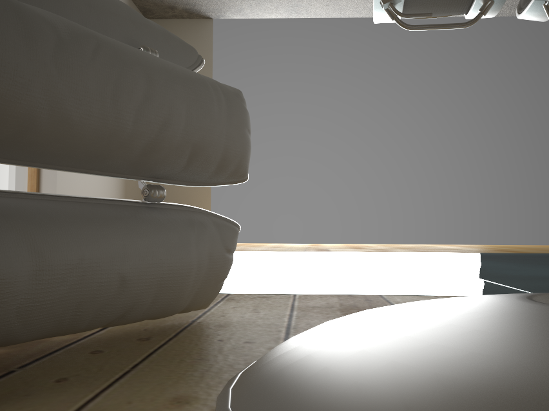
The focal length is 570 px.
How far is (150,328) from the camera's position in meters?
0.67

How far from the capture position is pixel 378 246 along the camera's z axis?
16.1ft

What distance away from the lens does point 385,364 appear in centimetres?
30

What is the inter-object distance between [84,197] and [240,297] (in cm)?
48

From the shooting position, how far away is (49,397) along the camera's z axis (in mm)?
390

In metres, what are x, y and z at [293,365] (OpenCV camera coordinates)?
(0.01, 0.10, 0.35)

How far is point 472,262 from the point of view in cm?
227

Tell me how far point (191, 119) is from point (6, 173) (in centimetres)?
353

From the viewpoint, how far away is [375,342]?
0.34 metres

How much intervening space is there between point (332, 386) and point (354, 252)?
3100mm

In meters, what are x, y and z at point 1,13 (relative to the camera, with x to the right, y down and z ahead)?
(-0.19, -0.13, 0.40)

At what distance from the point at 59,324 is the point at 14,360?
0.17ft

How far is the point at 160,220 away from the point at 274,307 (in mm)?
308

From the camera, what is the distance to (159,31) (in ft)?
2.36

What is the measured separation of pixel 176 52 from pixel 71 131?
11.8 inches

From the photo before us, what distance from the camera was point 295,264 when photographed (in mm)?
2025

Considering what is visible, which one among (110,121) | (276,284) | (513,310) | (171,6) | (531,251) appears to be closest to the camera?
(513,310)

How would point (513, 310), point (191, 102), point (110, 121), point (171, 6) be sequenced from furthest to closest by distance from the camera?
point (171, 6) → point (191, 102) → point (110, 121) → point (513, 310)

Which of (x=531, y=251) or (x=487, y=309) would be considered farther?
(x=531, y=251)

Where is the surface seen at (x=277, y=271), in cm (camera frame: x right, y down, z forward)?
(1, 19, 168)

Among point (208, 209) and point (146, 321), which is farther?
point (208, 209)

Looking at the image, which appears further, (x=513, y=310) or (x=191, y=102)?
(x=191, y=102)

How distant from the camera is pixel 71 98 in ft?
1.50
